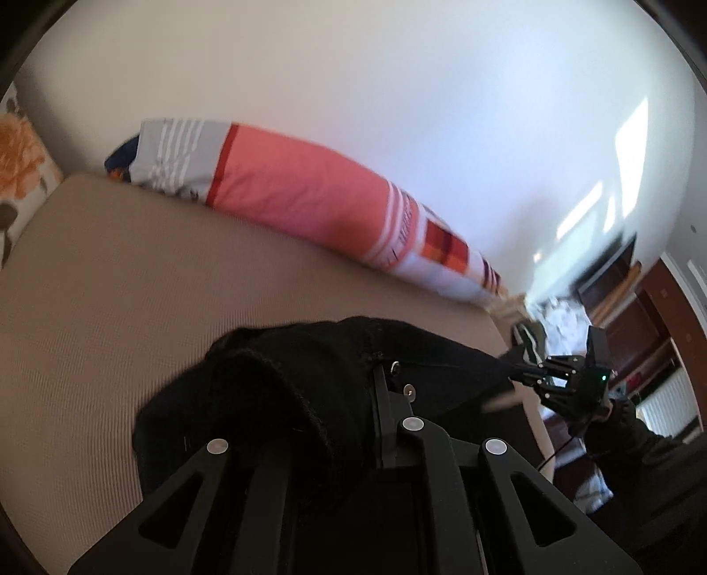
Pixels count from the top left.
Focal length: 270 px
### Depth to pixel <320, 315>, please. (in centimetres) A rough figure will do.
Somewhere near 36 centimetres.

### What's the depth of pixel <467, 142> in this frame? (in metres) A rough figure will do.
Approximately 0.46 metres.

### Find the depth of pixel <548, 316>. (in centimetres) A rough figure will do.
124 centimetres or so.

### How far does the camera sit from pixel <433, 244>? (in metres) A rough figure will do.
Roughly 0.51 metres from the viewpoint.

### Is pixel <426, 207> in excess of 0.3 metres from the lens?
Yes

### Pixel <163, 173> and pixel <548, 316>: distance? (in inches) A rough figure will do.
Straight line: 66 inches.

